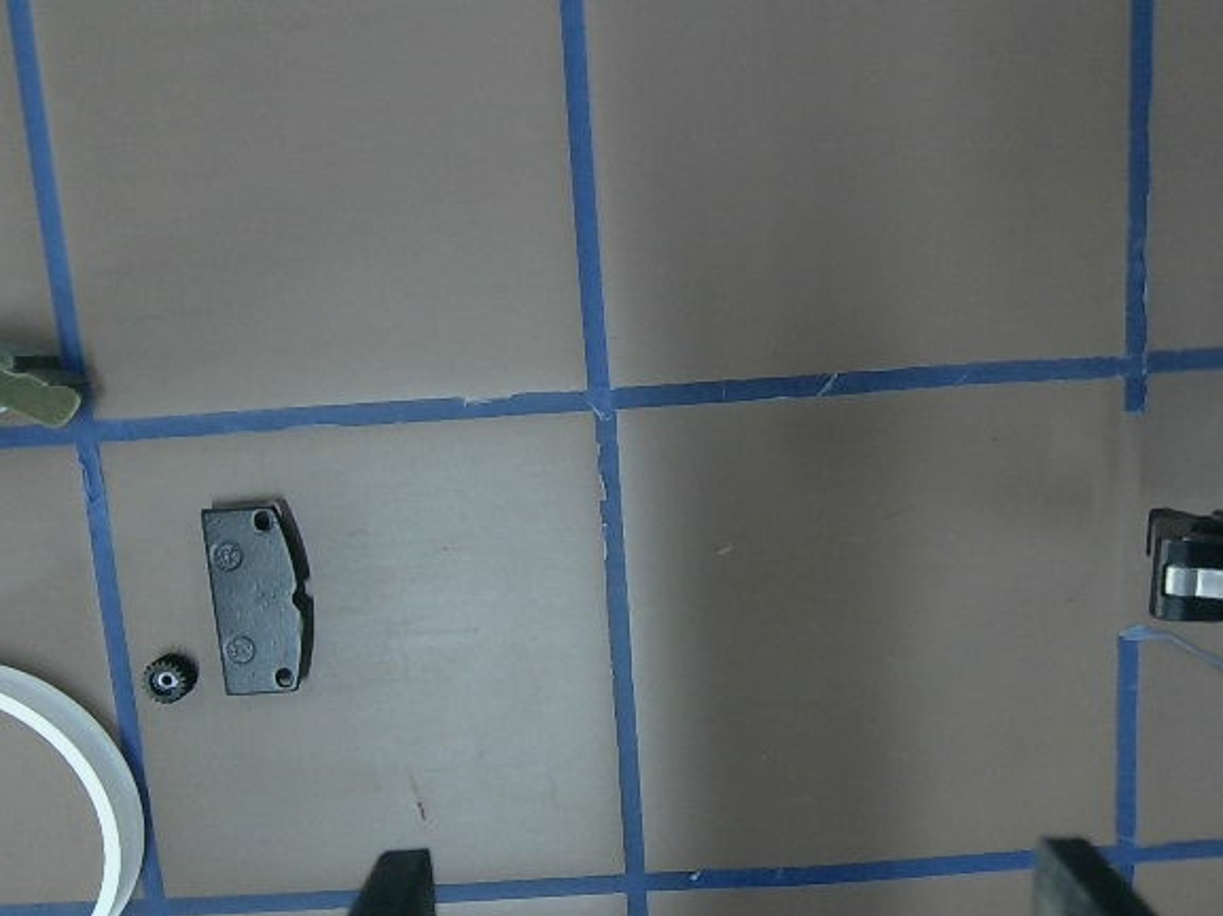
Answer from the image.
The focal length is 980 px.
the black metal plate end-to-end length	89 millimeters
